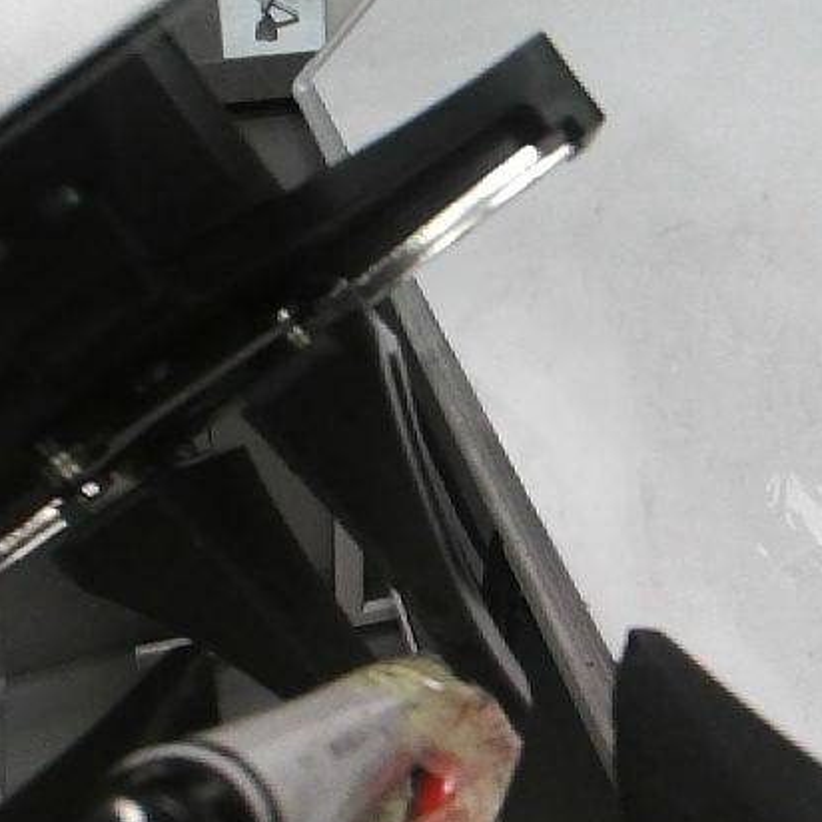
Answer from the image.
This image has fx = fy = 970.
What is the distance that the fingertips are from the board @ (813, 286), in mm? 312
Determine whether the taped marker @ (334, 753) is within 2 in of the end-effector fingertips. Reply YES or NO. YES
